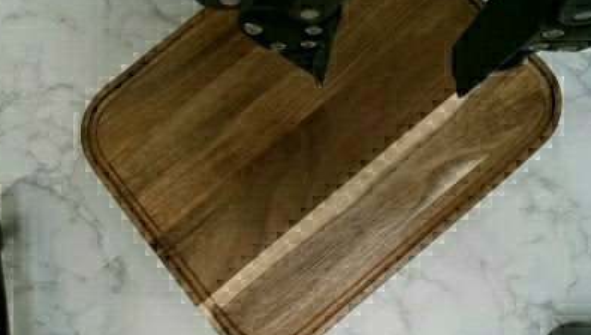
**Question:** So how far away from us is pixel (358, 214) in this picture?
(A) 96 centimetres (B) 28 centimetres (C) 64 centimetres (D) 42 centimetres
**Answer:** (D)

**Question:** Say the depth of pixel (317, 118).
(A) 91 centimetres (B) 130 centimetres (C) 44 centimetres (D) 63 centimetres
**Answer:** (C)

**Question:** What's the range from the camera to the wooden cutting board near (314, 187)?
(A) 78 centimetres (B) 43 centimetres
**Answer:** (B)

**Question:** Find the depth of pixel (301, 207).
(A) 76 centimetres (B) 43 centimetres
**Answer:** (B)

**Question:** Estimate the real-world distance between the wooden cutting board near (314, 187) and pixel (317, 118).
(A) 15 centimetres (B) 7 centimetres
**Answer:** (B)

